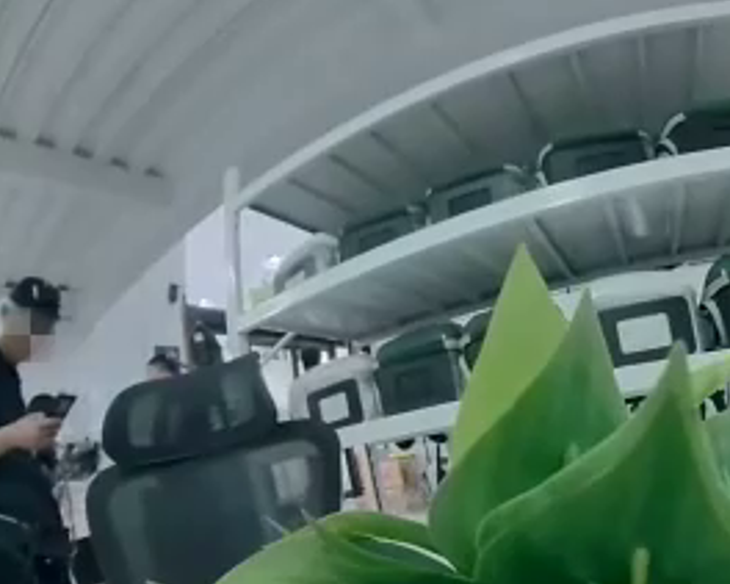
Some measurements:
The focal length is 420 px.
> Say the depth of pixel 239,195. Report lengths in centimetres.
Around 168 centimetres.
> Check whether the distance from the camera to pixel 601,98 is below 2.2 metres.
yep
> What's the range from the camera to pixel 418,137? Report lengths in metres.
1.45 metres from the camera.
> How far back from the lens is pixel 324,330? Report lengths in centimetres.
Close to 177 centimetres.
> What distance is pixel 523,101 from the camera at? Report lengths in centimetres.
Roughly 127 centimetres from the viewpoint.
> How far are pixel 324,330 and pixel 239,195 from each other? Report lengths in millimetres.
Looks like 585 millimetres.
